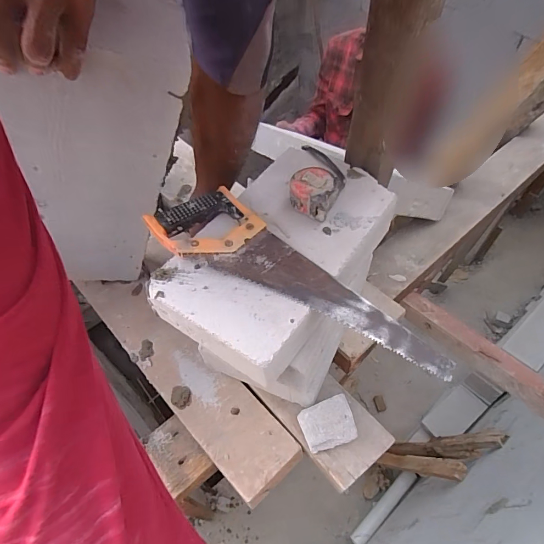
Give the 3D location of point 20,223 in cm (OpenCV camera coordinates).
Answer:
(-11.7, -2.0, 18.1)

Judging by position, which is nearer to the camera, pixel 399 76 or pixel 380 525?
pixel 399 76

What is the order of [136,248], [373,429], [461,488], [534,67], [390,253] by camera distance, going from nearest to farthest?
[373,429]
[136,248]
[534,67]
[390,253]
[461,488]

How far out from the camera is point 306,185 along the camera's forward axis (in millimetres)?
518

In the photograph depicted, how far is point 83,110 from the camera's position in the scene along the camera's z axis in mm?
381

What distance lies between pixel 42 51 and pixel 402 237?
77.8 cm

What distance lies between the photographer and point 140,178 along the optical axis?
485 millimetres

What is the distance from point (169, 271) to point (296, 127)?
99.8 cm

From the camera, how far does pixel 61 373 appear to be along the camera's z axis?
7.87 inches

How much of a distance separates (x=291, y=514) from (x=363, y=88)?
7.745ft

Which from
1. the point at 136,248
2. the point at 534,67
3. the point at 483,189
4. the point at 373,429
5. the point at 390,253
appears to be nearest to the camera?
the point at 373,429

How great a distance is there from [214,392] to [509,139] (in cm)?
106.8

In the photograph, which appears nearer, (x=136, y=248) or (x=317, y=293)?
(x=317, y=293)

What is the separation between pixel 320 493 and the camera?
219.2 centimetres

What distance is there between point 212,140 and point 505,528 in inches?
39.35

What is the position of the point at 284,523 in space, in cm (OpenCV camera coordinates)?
(7.7, 154.5, 207.0)

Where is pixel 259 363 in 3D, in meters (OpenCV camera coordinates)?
(-0.012, 0.104, 0.398)

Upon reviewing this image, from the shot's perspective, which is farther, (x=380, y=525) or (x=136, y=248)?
(x=380, y=525)

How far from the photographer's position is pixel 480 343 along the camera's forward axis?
0.76 meters

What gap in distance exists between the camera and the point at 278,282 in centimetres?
46.1

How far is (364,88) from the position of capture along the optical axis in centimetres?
52.8

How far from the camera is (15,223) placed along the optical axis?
179 mm

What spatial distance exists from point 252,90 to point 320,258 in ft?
0.70
